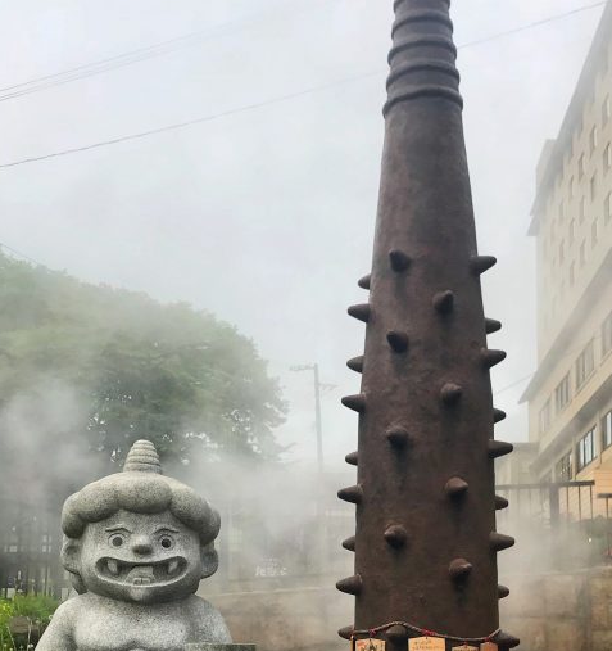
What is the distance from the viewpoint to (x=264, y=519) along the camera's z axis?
13.4 m

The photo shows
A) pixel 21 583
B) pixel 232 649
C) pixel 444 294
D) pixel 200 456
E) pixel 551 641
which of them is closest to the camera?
pixel 232 649

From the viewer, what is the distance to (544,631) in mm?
9475

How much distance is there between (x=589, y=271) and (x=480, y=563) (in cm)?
1733

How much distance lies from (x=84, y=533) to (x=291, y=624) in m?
5.13

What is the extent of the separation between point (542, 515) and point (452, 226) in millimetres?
6410

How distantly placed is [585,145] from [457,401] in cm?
1929

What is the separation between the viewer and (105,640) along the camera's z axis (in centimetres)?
469

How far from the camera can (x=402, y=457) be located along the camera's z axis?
536cm

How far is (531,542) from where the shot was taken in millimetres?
10446

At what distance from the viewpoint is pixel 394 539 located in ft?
17.1

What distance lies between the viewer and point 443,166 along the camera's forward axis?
580 cm

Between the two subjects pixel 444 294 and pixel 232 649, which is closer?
pixel 232 649

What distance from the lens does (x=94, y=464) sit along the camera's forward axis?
16561mm

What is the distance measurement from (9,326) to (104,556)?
15.7 metres

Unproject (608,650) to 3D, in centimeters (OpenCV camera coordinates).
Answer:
(255, 273, 894)

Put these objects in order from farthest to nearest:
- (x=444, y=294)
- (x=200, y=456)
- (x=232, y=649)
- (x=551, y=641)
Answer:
(x=200, y=456) → (x=551, y=641) → (x=444, y=294) → (x=232, y=649)

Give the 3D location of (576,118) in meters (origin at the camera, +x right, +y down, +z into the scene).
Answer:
(5.92, -4.50, 24.01)

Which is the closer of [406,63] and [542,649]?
[406,63]

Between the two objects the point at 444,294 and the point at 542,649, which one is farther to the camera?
the point at 542,649

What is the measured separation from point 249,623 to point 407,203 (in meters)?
5.30

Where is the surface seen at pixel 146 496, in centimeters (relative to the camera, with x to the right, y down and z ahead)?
(-70, 75, 483)

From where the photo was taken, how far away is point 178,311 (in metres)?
22.4
